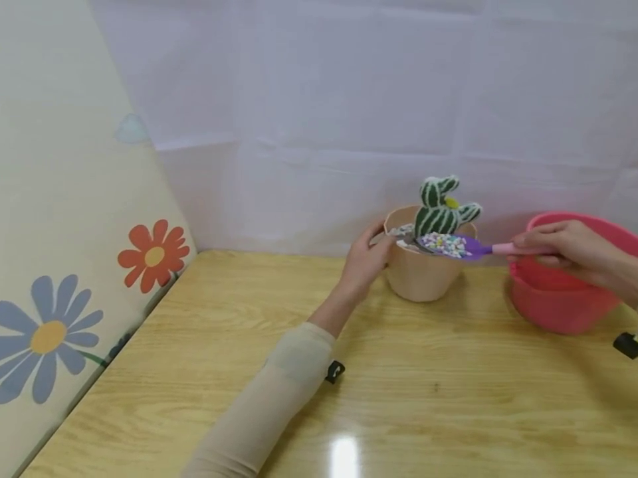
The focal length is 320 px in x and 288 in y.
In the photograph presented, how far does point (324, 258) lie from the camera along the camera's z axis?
2.379ft

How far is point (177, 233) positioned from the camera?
686 millimetres

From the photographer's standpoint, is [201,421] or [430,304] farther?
[430,304]

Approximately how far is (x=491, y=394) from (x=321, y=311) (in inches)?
11.88

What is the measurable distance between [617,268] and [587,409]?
26.1cm

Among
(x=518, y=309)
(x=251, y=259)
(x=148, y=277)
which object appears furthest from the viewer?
(x=251, y=259)

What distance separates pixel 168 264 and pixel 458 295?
1.871ft

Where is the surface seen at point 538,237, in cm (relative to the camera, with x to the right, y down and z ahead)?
(29.9, -0.3, 39.7)

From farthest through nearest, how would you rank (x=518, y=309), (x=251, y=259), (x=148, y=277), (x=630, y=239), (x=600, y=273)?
1. (x=251, y=259)
2. (x=148, y=277)
3. (x=518, y=309)
4. (x=630, y=239)
5. (x=600, y=273)

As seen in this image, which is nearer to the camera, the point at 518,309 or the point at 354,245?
the point at 354,245

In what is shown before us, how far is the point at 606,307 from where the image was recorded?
0.423 metres

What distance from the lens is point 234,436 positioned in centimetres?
38.8

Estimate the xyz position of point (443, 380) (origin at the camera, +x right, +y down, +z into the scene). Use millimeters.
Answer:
(195, 247, 483)

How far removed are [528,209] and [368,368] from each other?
1.504 feet

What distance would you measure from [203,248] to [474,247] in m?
0.559

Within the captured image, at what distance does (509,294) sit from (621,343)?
0.264 m

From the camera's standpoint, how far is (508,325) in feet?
1.805

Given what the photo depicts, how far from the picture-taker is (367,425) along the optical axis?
1.448 ft

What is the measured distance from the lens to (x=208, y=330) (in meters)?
0.587

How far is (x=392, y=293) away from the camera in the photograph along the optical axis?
2.087ft

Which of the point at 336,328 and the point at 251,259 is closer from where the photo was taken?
the point at 336,328

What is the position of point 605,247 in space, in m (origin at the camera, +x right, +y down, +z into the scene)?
(0.351, 0.011, 0.339)

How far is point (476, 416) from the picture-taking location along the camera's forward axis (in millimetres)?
431
